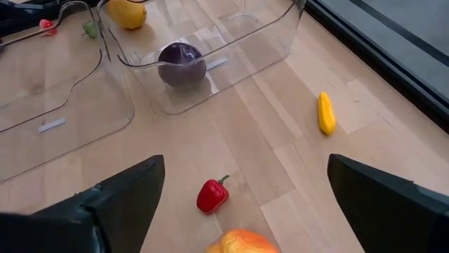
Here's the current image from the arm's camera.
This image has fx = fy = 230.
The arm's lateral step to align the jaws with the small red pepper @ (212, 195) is 2.2 centimeters left.
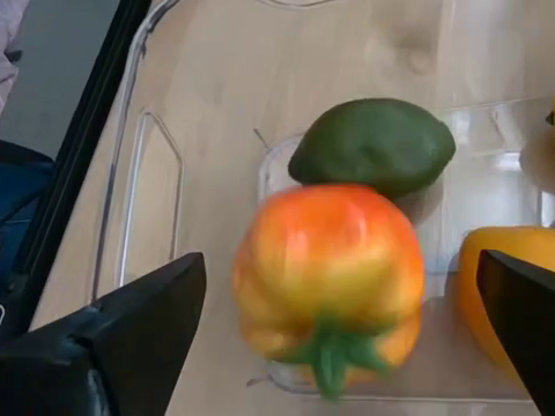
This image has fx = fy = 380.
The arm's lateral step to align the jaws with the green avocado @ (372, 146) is 2.1 centimeters right.
